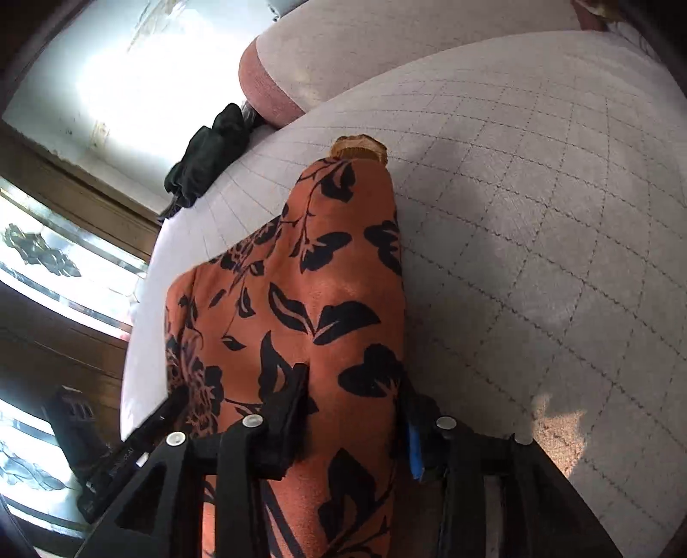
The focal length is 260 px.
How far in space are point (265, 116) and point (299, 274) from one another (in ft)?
1.68

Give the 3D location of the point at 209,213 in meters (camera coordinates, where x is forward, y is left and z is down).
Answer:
(0.412, 0.249, -0.161)

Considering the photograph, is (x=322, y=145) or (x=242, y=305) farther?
(x=322, y=145)

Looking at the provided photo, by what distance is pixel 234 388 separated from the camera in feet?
0.42

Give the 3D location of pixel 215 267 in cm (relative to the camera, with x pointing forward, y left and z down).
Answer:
(19.7, 10.8, -2.9)

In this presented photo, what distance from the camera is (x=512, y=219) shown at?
0.12 m

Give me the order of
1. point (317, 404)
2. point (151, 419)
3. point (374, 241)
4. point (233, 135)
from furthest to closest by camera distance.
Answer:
1. point (233, 135)
2. point (151, 419)
3. point (374, 241)
4. point (317, 404)

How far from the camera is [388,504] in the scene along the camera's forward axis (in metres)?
0.07

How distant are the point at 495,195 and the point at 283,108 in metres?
0.47

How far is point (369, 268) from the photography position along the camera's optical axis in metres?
0.10

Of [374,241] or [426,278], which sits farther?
[426,278]

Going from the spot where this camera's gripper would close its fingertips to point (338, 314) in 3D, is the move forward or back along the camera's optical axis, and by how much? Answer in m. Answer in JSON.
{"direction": "back", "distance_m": 0.033}

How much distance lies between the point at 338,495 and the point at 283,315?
0.08 m

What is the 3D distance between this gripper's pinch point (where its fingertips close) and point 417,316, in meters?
0.04

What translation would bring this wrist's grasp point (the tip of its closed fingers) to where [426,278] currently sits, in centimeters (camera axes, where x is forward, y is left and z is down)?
(0.5, -4.0, -4.9)

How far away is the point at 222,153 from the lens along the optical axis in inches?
16.44

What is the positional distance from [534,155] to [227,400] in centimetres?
23.6

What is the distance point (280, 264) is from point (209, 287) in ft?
0.29

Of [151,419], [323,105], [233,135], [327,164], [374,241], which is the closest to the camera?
[374,241]

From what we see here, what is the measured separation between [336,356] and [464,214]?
10.8 cm

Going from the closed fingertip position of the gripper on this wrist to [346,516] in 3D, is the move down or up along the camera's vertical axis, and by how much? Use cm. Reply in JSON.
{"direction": "down", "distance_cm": 3.4}

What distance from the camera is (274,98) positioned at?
38.2 cm

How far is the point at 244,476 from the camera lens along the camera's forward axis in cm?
5.3

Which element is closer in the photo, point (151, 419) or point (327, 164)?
point (327, 164)

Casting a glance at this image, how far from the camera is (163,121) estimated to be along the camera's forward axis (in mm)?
609

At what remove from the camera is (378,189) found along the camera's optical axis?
0.399 feet

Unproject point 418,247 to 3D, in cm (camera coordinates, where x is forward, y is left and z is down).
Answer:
(14.5, -4.1, -3.1)
